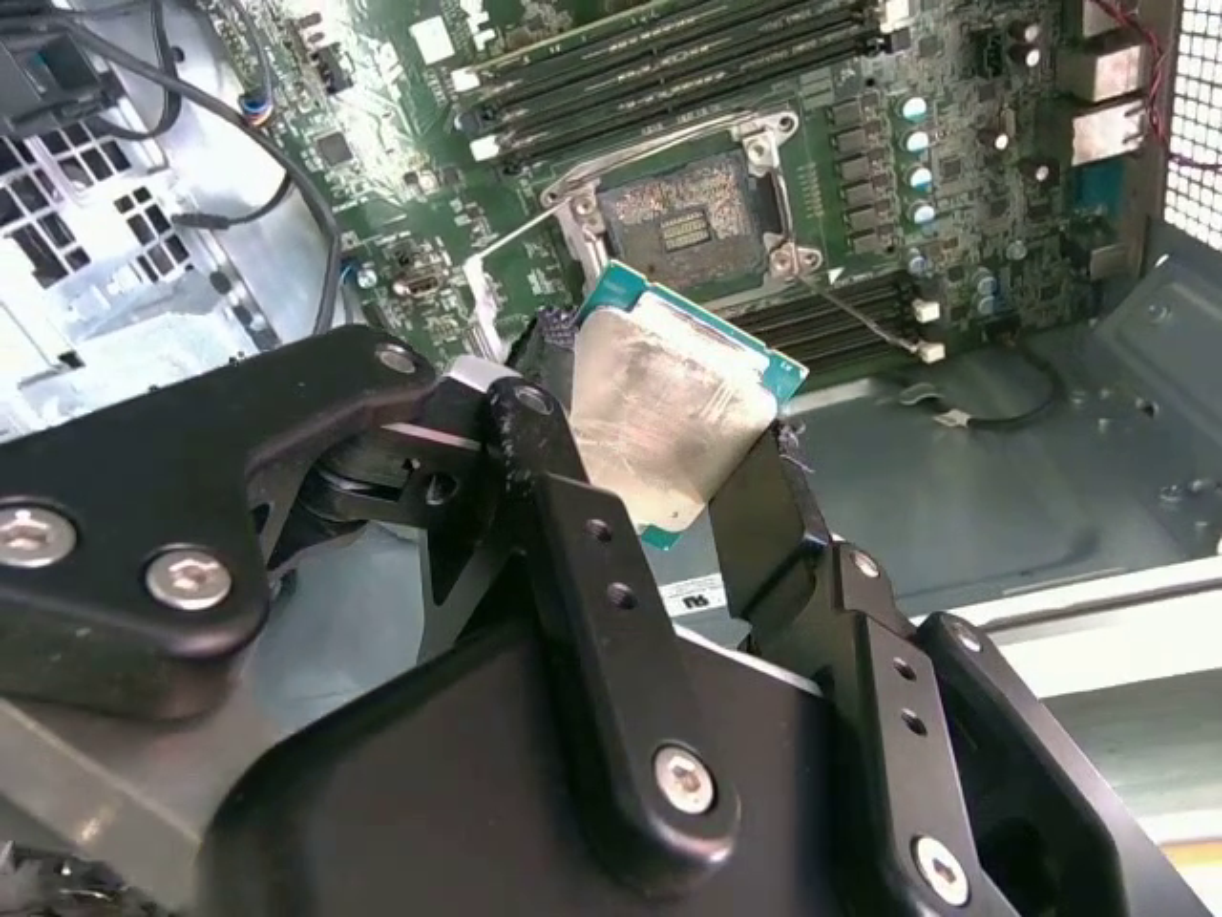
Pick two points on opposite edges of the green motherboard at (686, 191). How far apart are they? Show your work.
Real size ~ 29.5 cm
Opposite edges: (327, 191), (1072, 191)
Size in pixels = 1072 - 327 = 745 px
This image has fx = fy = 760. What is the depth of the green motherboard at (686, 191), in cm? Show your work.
Distance from the camera = focal length * real size / size in pixels = 760 * 29.5 / 745 = 30.1 cm
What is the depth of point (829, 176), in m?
0.294
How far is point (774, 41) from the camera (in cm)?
26.6
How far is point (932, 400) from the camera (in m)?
0.323
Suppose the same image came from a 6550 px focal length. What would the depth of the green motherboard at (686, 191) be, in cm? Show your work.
Distance from the camera = focal length * real size / size in pixels = 6550 * 29.5 / 745 = 259.4 cm
